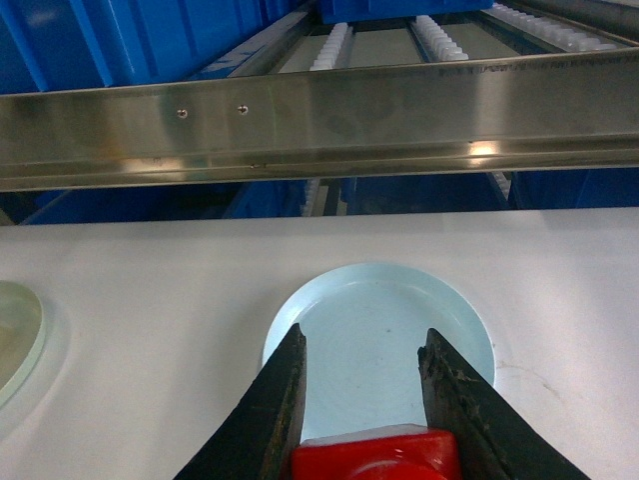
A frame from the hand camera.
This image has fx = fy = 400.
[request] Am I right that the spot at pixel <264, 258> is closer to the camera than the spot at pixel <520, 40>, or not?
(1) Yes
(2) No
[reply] (1)
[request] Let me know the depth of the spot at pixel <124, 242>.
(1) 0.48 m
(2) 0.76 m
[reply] (1)
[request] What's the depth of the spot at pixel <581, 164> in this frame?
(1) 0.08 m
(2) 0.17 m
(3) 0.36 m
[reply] (3)
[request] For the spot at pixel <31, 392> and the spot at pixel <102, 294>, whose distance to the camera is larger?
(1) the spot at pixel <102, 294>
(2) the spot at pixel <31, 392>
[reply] (1)
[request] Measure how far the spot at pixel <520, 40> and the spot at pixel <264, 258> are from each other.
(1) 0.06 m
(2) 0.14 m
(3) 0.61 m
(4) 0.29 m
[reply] (3)
